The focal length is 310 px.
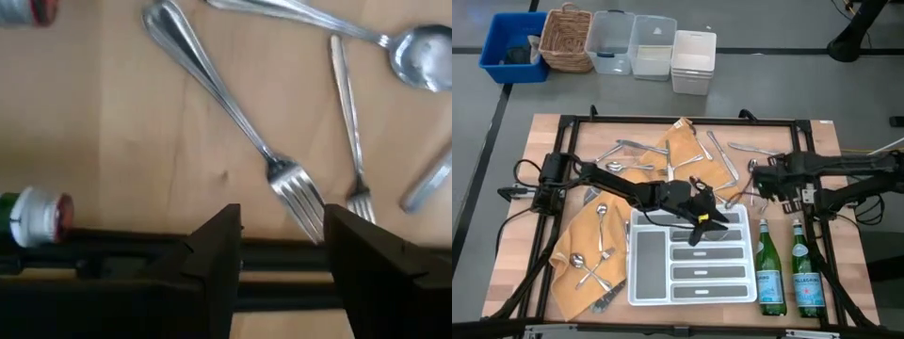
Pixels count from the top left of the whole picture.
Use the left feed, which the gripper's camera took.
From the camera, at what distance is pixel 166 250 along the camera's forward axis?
229 mm

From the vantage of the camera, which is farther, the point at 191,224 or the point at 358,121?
the point at 191,224

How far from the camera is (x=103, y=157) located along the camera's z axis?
0.671ft

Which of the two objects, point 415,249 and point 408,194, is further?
point 408,194

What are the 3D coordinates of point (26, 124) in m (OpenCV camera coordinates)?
(-0.116, -0.026, 0.188)

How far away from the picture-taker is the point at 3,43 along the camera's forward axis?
0.164m

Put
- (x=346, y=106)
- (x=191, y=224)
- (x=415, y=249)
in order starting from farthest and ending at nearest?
(x=191, y=224) > (x=346, y=106) > (x=415, y=249)

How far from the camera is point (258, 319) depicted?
1.003 ft

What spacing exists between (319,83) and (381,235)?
0.458ft

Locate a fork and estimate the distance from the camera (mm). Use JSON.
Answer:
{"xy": [232, 109], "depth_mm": 197}

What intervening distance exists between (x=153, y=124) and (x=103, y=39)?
5.3 cm

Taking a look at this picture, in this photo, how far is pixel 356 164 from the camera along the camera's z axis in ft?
0.756

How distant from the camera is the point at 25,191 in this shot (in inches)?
6.82

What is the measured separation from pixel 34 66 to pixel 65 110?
0.027m

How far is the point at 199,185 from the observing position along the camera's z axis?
0.737 feet

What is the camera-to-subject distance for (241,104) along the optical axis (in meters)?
0.196

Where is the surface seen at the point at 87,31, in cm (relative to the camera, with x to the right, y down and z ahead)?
(-7.2, -7.2, 16.5)

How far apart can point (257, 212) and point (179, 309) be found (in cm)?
19.9
